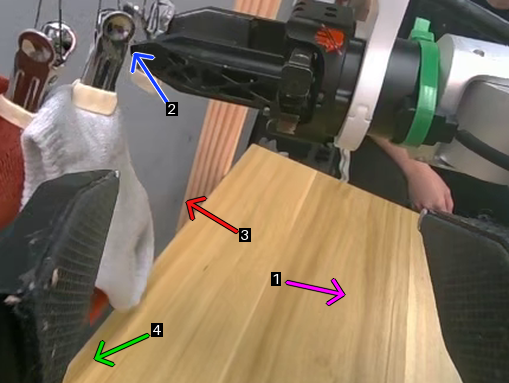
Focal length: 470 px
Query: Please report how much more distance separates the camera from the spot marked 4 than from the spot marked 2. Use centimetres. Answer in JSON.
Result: {"answer_cm": 15.0}
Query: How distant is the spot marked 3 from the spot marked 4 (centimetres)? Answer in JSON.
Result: {"answer_cm": 41.2}
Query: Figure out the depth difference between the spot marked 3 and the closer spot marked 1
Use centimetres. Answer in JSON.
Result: {"answer_cm": 23.2}
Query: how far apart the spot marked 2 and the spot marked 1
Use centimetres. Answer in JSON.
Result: {"answer_cm": 38.7}
